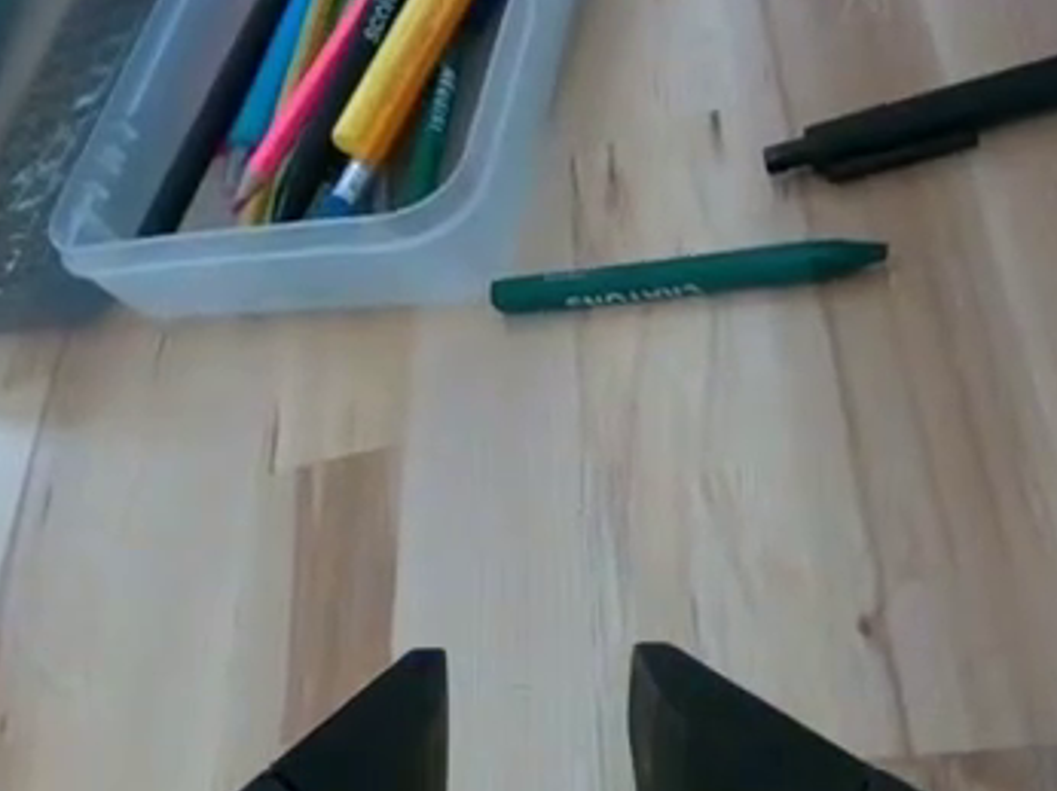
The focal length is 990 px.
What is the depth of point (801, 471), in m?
0.193
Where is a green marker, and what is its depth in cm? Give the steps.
Pixel: (808, 264)
Endpoints: (492, 298), (887, 255)
Span in pixels = sqrt((887 - 492)**2 + (298 - 255)**2) = 397 px
Actual span ~ 8.8 cm
Depth = focal length * actual span / span in pixels = 990 * 8.8 / 397 = 21.9 cm
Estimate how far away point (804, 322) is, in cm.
20.8
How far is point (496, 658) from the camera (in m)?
0.204
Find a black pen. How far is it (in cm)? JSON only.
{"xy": [930, 126], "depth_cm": 20.9}
